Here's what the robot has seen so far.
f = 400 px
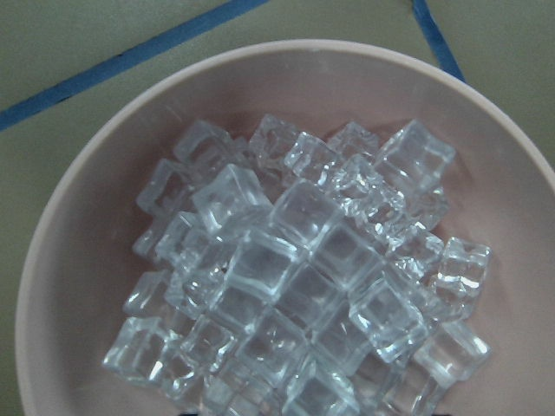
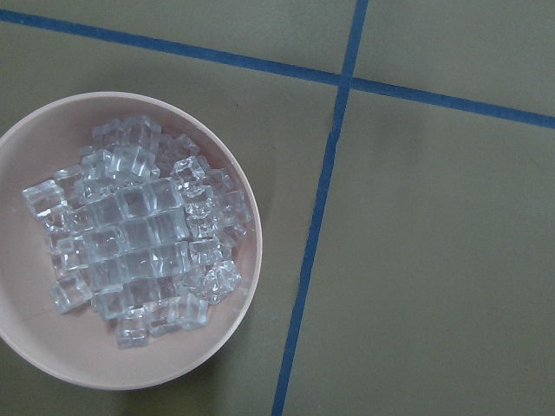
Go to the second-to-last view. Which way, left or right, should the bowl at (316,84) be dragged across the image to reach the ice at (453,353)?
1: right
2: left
1: right
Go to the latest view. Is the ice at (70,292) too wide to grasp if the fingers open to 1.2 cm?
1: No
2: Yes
2: Yes
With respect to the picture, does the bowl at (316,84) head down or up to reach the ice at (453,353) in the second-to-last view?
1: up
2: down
2: down
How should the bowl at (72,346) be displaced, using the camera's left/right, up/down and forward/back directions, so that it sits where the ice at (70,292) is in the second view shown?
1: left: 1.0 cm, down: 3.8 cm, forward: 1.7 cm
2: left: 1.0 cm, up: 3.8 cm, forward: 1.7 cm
2: left: 1.0 cm, up: 3.8 cm, forward: 1.7 cm
